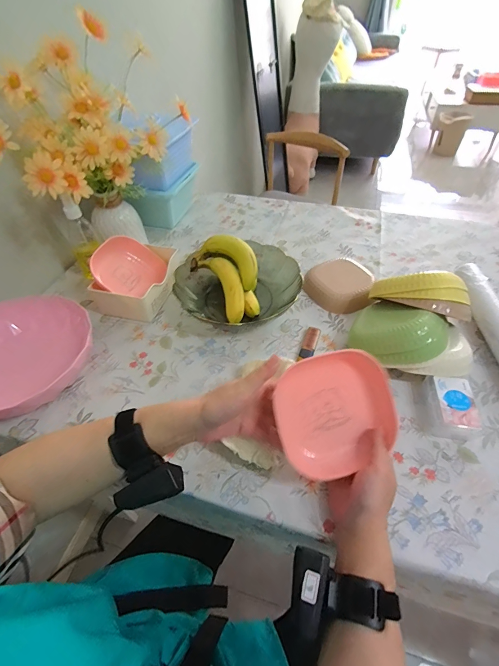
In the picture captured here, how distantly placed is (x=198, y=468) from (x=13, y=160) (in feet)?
1.933

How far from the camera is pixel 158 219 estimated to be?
81.8cm

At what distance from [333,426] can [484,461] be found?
21.8 centimetres

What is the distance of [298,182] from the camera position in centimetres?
239.7

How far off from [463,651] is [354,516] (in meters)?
0.890

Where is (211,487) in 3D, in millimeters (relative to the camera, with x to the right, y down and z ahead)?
(-48, 199, 425)

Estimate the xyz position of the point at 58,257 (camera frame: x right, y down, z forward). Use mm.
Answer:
(-424, -167, 731)

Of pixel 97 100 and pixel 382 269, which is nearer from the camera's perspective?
pixel 97 100

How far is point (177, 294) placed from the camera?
575 millimetres

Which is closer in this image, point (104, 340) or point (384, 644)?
point (384, 644)

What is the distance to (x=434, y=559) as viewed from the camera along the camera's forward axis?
0.369 metres

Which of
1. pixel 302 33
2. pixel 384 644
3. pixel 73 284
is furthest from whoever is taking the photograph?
pixel 302 33

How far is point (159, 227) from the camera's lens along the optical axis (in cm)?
83.4

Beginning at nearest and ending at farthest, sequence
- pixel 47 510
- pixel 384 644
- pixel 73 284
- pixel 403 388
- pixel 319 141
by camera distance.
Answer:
pixel 384 644, pixel 47 510, pixel 403 388, pixel 73 284, pixel 319 141

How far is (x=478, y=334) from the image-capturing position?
58.6 centimetres

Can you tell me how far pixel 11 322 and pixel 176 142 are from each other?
0.505m

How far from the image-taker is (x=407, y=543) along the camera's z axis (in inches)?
14.94

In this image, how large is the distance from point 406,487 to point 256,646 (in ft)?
1.095

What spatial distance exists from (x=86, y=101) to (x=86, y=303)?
1.149ft

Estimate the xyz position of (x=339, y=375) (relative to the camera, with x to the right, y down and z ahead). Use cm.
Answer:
(11.3, 5.3, 41.3)

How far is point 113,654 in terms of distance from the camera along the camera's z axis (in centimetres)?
26.0

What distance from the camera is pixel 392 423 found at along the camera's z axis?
15.82 inches
